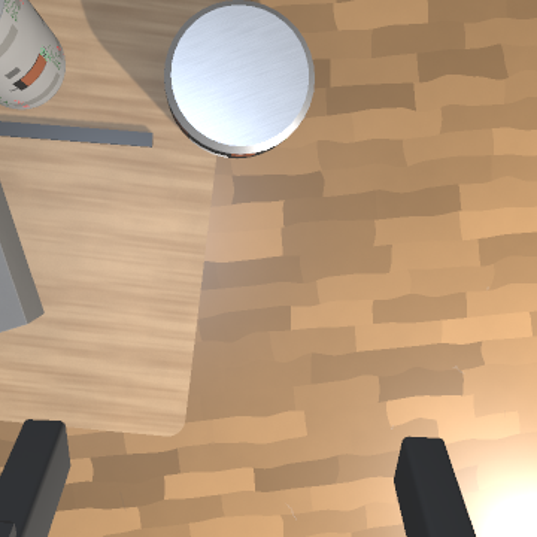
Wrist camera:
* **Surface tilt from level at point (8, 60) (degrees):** 90 deg
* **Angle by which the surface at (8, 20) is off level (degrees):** 90 deg
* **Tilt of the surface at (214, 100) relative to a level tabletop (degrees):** 0 deg
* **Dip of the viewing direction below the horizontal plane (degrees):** 82 deg
